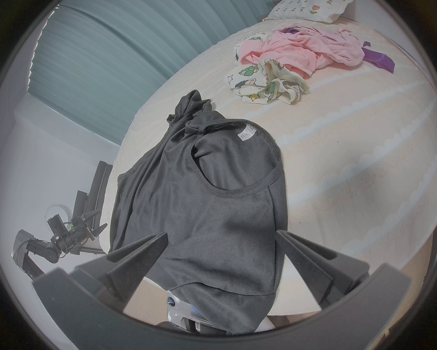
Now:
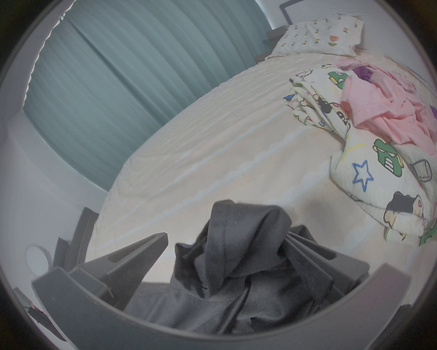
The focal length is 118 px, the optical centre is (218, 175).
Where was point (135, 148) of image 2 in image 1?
[143, 102]
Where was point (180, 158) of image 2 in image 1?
[178, 96]
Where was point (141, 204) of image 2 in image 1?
[153, 124]
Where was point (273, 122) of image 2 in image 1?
[224, 71]
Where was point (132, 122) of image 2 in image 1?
[141, 79]
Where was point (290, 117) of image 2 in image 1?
[233, 67]
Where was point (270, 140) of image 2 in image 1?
[218, 79]
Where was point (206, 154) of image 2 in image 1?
[191, 91]
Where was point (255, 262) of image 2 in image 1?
[189, 109]
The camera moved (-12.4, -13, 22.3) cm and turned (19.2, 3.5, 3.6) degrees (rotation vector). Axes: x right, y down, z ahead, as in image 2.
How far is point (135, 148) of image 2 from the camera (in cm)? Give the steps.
Match in image 1: (143, 102)
Lens distortion: too large to triangulate
Depth ≈ 132.9 cm
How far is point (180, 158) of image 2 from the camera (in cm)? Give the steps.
Match in image 1: (178, 96)
Lens distortion: too large to triangulate
Depth ≈ 31.6 cm
